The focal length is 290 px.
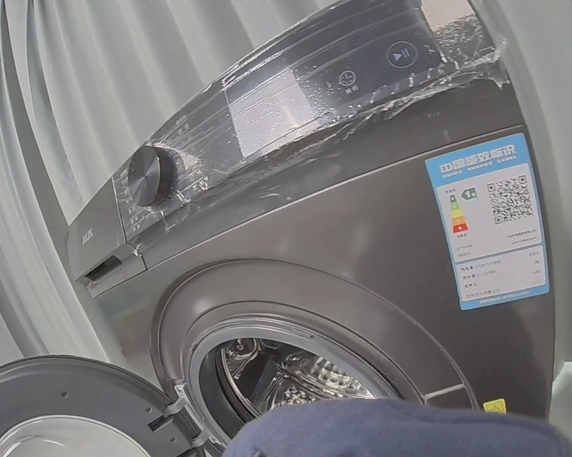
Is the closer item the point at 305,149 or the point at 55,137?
the point at 305,149

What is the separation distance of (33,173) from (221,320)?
1496 millimetres

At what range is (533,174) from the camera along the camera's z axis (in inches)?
6.01

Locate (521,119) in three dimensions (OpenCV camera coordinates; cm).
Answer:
(14.4, -7.6, 15.0)

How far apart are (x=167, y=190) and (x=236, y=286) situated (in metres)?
0.116

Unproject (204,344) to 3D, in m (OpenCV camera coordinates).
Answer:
(-0.102, 0.140, 0.327)

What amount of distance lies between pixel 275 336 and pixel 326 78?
22.7 cm

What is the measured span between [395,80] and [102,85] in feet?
4.070

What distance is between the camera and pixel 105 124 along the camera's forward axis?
1030 millimetres

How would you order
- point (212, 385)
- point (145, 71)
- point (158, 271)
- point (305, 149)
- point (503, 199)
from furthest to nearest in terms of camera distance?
point (145, 71) > point (212, 385) > point (158, 271) > point (305, 149) > point (503, 199)

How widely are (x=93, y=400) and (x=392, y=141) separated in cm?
47.7

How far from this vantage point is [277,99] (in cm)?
21.1

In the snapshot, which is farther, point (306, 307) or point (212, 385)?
point (212, 385)

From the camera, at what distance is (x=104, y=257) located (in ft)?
1.143

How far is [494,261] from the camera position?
0.566 feet

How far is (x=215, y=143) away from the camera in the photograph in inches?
9.50

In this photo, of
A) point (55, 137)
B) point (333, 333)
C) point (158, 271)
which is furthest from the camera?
point (55, 137)

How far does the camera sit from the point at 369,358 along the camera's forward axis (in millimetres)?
241

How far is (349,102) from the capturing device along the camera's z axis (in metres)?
0.184

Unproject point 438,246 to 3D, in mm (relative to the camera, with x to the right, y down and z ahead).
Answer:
(106, 9, 188)

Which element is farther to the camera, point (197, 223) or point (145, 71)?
point (145, 71)

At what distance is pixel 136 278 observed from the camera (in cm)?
34.4

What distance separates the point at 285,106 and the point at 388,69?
74 millimetres
